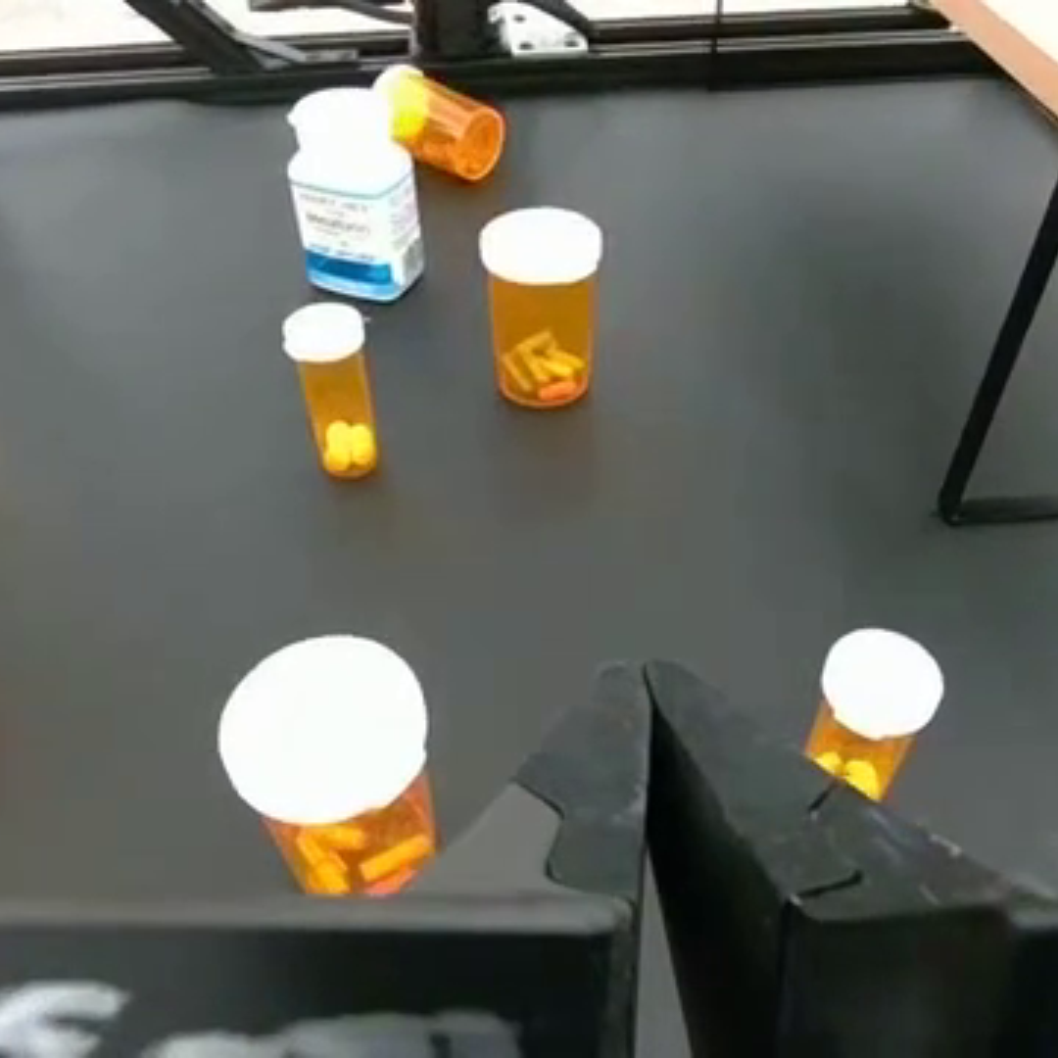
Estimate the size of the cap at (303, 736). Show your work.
Real size ≈ 4.6 cm
Edges: (222, 763), (423, 697)
Size in the image = √((423 - 222)² + (763 - 697)²) = 212 px
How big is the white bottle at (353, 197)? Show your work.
Real size ≈ 8.8 cm
Edges: (341, 90), (365, 298)
Size in the image = √((365 - 341)² + (298 - 90)²) = 209 px
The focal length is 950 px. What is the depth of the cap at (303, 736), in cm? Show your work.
Distance from the camera = focal length × real size / size in the image = 950 × 4.6 / 212 = 20.6 cm
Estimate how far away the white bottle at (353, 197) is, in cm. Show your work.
Distance from the camera = focal length × real size / size in the image = 950 × 8.8 / 209 = 40.0 cm
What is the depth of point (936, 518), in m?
0.348
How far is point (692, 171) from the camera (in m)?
0.539
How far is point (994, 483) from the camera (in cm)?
36.0
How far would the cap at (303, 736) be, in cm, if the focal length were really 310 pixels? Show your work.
Distance from the camera = focal length × real size / size in the image = 310 × 4.6 / 212 = 6.7 cm
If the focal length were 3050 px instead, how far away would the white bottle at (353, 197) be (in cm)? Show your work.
Distance from the camera = focal length × real size / size in the image = 3050 × 8.8 / 209 = 128.4 cm
